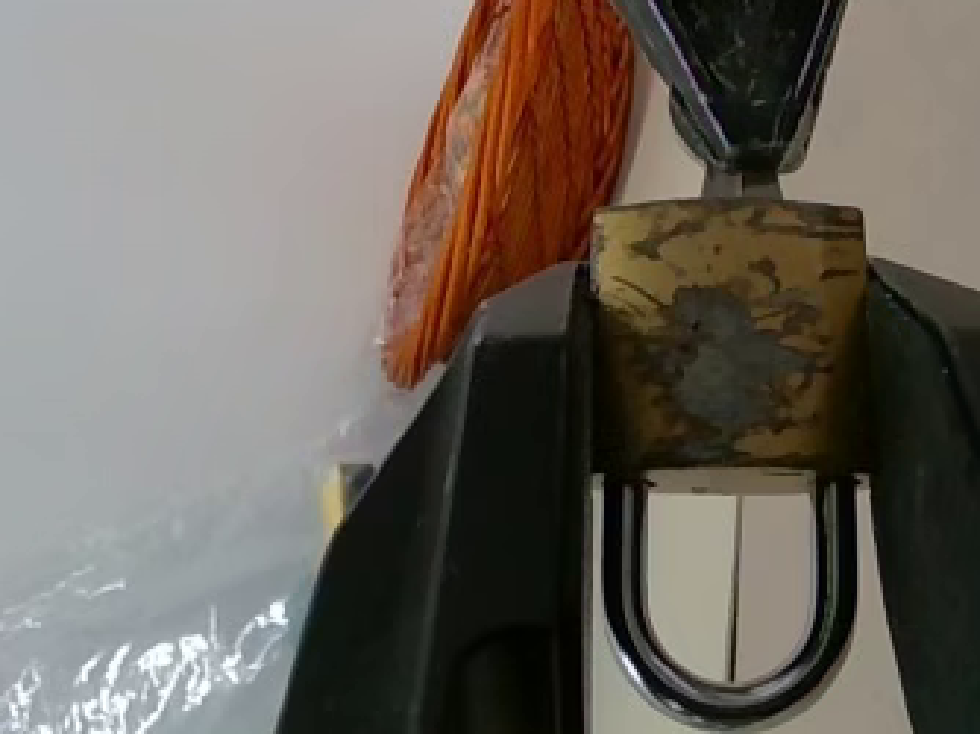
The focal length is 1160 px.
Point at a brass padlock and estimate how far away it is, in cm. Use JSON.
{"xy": [729, 330], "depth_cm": 8.9}
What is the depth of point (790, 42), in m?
0.100
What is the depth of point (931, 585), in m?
0.076
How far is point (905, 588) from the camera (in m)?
0.083
